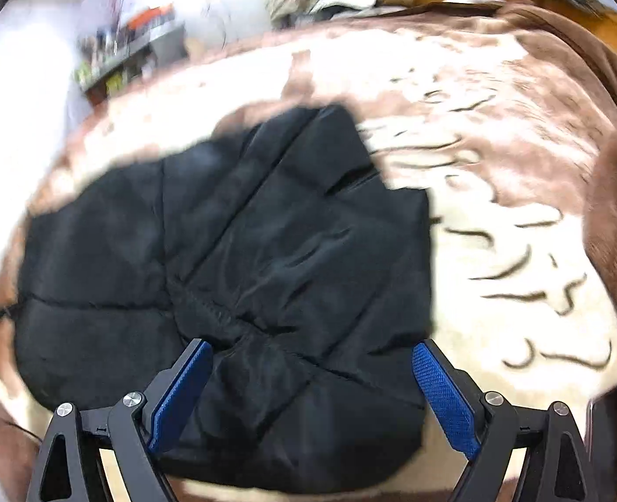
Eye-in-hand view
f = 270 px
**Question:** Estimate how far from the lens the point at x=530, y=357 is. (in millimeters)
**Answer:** It's roughly 147 millimeters from the lens.

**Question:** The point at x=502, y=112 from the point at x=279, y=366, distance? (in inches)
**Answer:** Close to 18.4 inches.

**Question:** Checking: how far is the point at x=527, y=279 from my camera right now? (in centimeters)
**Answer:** It's about 18.4 centimeters away.

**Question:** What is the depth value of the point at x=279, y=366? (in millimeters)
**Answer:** Maybe 175 millimeters.

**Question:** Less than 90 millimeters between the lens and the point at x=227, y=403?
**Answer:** No.

